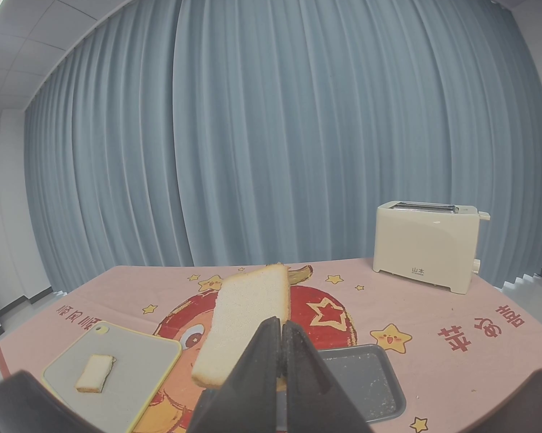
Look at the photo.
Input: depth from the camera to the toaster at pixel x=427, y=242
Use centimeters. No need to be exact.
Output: About 30 cm.
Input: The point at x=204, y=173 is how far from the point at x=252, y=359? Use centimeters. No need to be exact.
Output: About 109 cm.
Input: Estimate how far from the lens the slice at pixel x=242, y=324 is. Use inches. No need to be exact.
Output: About 4 in.
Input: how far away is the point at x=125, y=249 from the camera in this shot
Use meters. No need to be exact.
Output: About 1.25 m.
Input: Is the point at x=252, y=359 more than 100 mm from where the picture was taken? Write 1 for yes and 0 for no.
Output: 0
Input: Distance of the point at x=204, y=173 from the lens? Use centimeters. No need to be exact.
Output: About 104 cm.
